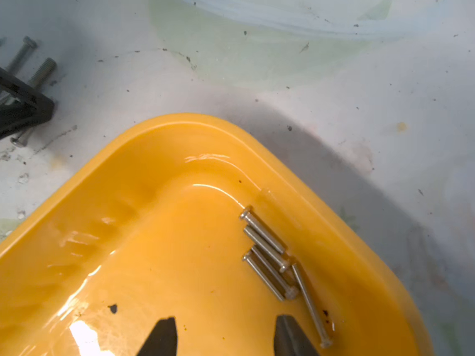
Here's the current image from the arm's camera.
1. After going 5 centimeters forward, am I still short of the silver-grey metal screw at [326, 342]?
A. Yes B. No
B. No
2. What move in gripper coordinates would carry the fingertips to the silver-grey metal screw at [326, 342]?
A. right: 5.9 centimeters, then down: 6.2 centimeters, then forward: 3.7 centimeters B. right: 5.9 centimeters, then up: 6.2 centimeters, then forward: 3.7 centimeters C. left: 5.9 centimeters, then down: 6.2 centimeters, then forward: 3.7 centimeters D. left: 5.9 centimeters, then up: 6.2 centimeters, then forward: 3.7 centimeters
A. right: 5.9 centimeters, then down: 6.2 centimeters, then forward: 3.7 centimeters
